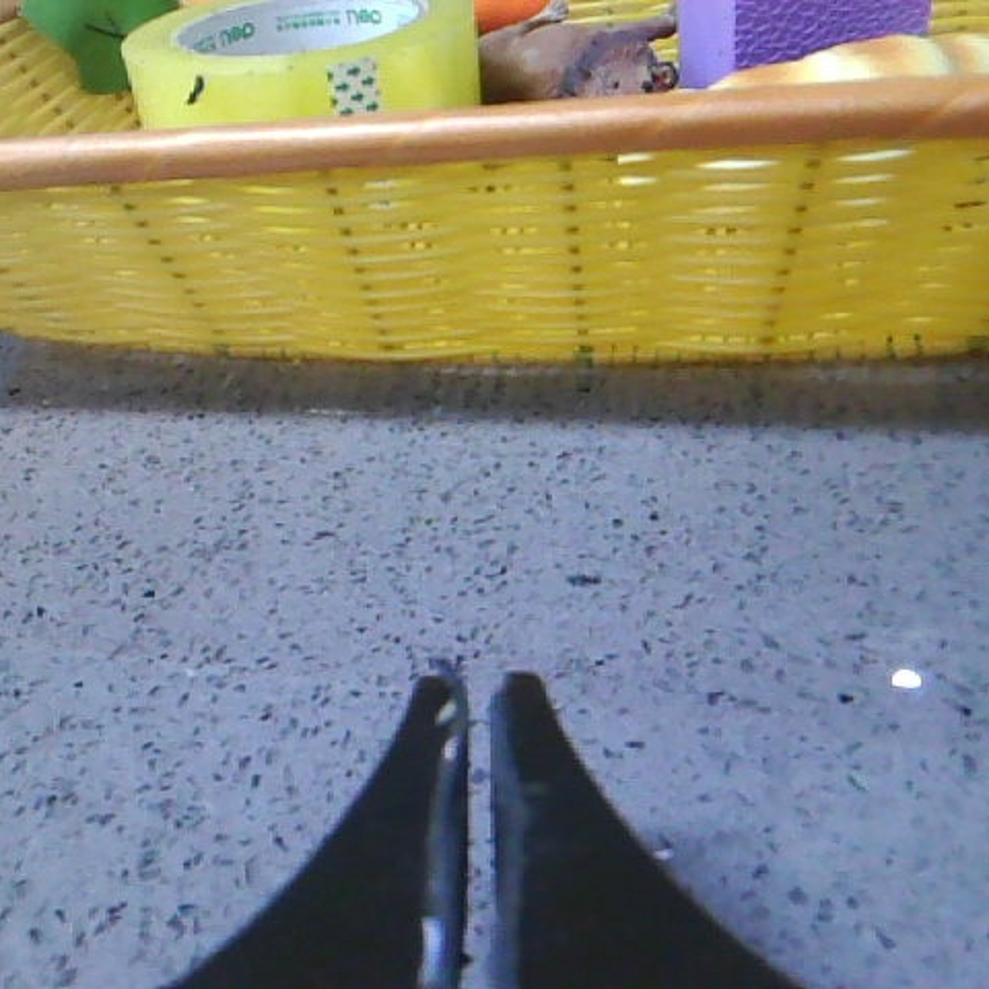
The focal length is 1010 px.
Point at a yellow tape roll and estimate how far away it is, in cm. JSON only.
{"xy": [266, 60], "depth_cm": 28.5}
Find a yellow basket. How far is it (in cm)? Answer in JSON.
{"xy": [895, 217], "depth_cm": 18.3}
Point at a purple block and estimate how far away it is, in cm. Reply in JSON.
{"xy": [730, 36], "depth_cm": 30.1}
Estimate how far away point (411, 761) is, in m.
0.092
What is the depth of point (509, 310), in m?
0.222
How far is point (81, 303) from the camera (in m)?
0.245
